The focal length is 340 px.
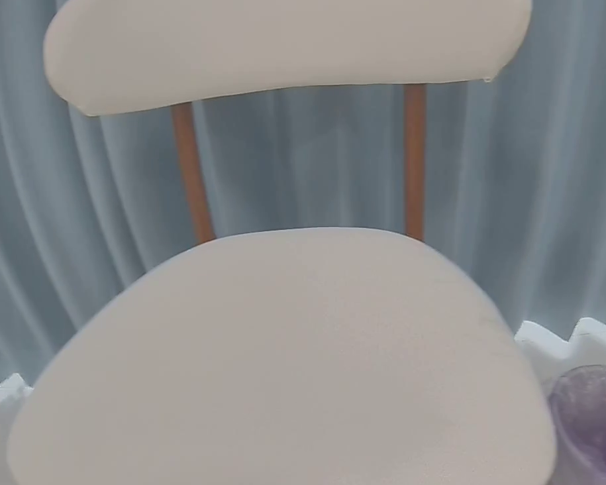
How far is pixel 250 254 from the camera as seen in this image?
409 millimetres

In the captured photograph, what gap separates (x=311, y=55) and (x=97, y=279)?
2.289 ft

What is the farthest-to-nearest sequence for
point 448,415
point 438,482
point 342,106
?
point 342,106 > point 448,415 > point 438,482

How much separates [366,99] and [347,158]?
111 mm

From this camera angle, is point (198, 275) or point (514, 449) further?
point (198, 275)

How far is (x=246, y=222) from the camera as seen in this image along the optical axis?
669 mm

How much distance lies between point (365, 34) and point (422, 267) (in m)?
0.249

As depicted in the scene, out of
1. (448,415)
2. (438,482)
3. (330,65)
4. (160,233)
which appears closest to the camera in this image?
(438,482)

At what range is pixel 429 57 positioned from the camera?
333mm

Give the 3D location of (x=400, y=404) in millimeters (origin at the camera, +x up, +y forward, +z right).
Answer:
(-97, 186, 56)

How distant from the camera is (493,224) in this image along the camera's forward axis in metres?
0.707

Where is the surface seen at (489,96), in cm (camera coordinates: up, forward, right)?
(30.2, 59.9, 33.3)

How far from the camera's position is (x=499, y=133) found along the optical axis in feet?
2.062

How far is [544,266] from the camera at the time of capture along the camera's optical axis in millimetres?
765

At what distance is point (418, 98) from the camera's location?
1.354 feet

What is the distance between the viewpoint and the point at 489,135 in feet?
2.072

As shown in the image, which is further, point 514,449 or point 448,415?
point 448,415

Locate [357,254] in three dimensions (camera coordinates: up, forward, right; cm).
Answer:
(-1.1, 36.5, 5.6)

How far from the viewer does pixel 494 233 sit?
2.342 ft

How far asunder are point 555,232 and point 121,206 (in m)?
0.942

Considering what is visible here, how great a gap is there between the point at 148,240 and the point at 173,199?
0.088 meters

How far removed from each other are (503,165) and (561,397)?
1.581ft

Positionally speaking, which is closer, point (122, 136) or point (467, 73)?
point (467, 73)
